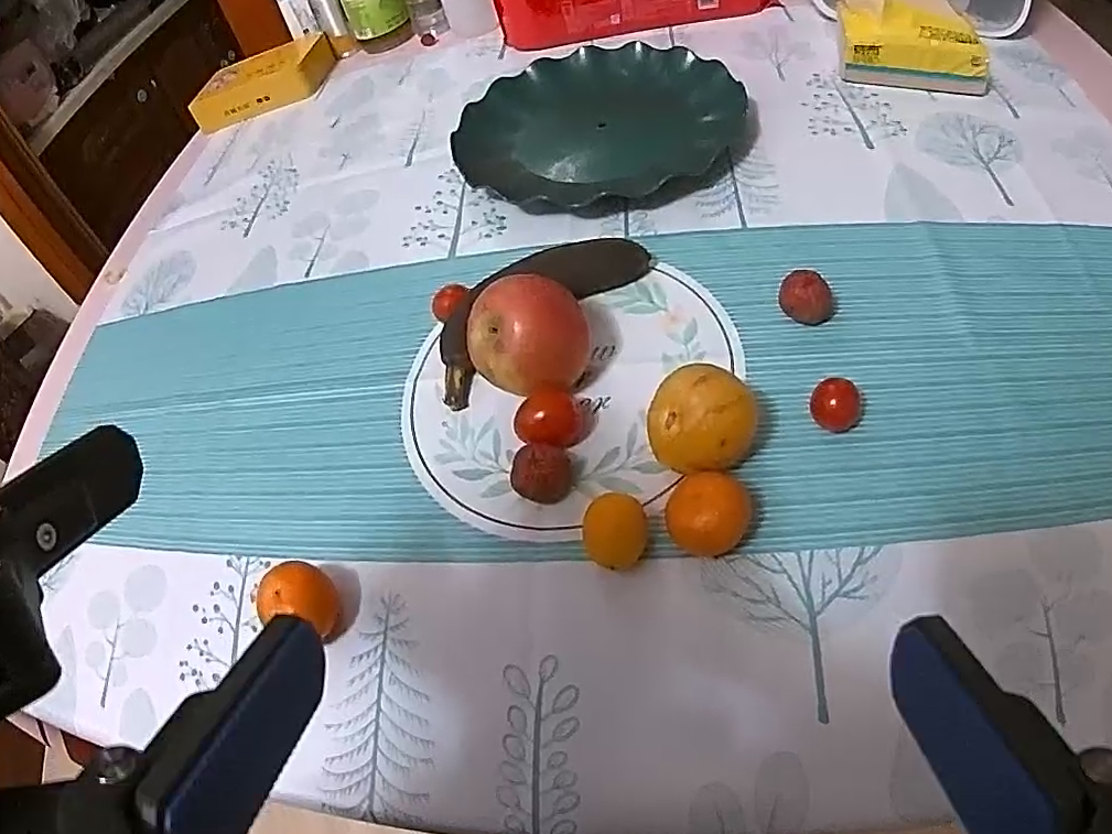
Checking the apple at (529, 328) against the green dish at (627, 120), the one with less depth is the apple.
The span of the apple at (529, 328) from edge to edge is 6.6 cm.
